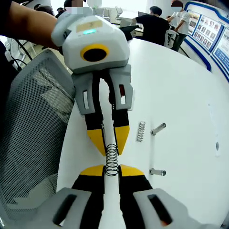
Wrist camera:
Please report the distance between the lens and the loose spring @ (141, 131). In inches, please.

Its depth is about 10.0 in.

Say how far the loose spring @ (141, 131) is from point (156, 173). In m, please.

Straight line: 0.114 m.

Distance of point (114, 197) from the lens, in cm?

17.5 cm or so.

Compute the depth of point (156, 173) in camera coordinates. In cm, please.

I'd estimate 17.9 cm.

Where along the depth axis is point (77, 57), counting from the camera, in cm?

Roughly 8.3 cm from the viewpoint.

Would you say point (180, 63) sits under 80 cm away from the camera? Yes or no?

Yes

